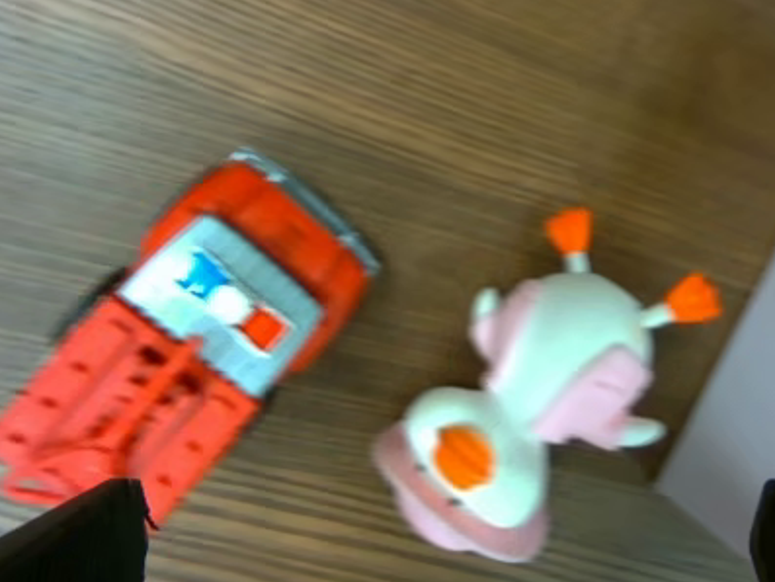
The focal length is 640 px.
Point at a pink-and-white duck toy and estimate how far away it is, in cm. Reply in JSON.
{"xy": [559, 334], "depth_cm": 19.9}
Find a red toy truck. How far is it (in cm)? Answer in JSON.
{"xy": [215, 317], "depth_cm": 14.8}
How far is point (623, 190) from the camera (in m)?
0.244
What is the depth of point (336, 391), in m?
0.229
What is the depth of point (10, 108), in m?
0.194
